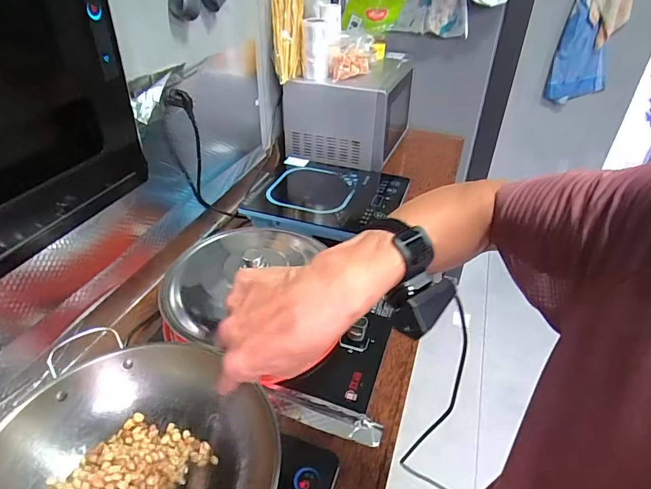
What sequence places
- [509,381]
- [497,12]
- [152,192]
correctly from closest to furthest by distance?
[152,192]
[497,12]
[509,381]

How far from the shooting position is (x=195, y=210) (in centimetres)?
107.0

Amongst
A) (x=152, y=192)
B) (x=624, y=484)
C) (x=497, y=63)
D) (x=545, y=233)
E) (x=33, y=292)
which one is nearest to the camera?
(x=624, y=484)

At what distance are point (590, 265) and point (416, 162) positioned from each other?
4.222ft

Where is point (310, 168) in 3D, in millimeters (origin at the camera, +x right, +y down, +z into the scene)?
(-46, -226, 1245)

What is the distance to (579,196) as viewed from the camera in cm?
32.5

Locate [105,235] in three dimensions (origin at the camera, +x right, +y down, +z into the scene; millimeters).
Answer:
(-516, -21, 986)

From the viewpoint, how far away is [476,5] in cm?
131.4

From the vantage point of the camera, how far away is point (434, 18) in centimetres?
142.8

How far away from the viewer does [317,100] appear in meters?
1.306

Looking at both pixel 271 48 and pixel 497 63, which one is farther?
pixel 497 63

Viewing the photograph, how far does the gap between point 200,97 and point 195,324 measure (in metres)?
0.718

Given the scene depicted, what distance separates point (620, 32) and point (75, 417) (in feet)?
8.638

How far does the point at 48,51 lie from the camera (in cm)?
60.5

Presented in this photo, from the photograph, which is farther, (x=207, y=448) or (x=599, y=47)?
(x=599, y=47)

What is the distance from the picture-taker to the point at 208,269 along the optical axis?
2.986ft

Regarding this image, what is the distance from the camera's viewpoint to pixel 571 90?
2.223 metres

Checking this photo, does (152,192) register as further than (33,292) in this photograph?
Yes

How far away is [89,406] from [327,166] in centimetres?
90.7

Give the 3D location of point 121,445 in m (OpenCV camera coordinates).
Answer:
(-0.278, 0.274, 0.576)

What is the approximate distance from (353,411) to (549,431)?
0.430 meters

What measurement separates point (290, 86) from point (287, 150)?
19.3 centimetres

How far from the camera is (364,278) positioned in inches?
12.44
